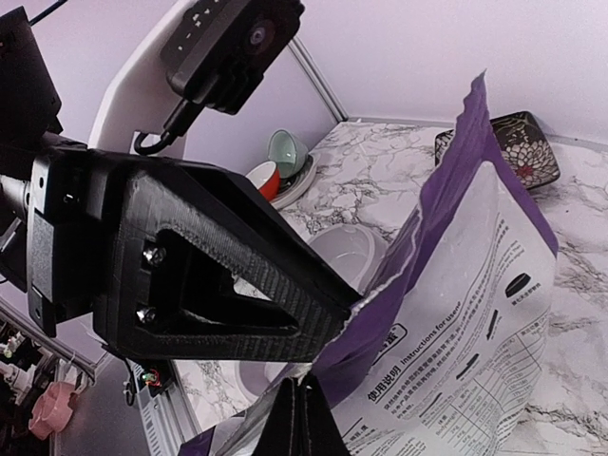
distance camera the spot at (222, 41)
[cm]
9.2 cm
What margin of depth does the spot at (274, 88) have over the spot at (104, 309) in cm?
72.4 cm
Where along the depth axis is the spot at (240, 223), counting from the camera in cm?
9.8 cm
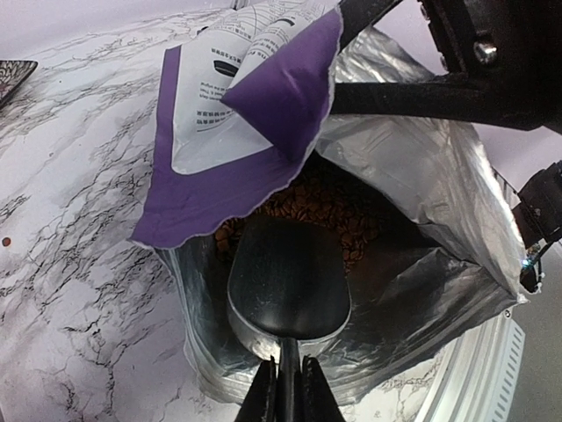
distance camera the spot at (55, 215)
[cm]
20.5 cm
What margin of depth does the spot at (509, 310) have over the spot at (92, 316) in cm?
12.2 cm
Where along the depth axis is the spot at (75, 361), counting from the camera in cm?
15.2 cm
